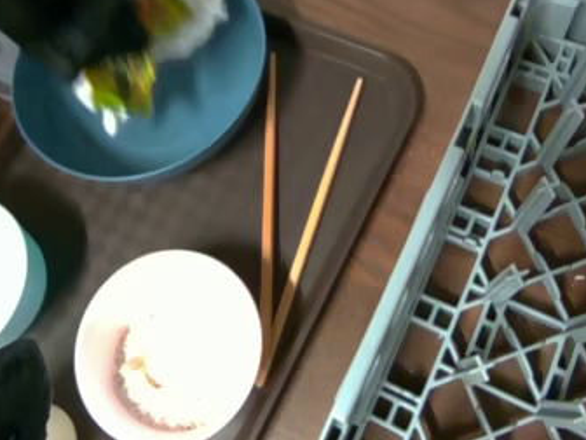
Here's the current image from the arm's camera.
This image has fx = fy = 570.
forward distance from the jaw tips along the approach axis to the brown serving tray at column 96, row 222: 31.1 cm
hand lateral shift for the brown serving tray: 17.3 cm left
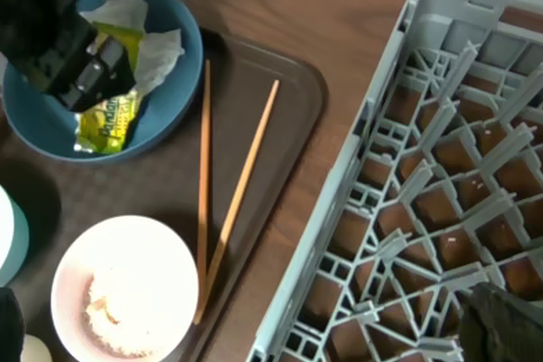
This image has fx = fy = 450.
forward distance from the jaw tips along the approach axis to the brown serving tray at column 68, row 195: 31.3 cm
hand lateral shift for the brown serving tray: 16.5 cm left
